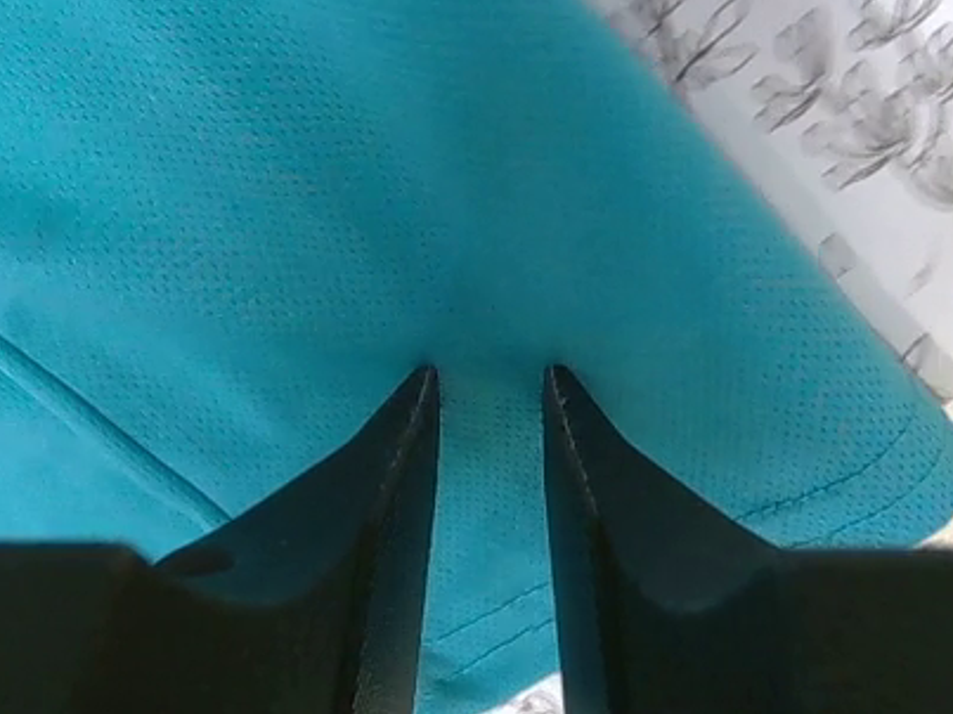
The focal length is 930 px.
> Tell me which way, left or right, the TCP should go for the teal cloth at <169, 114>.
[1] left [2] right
1
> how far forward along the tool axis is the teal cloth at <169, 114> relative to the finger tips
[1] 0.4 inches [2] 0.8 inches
2
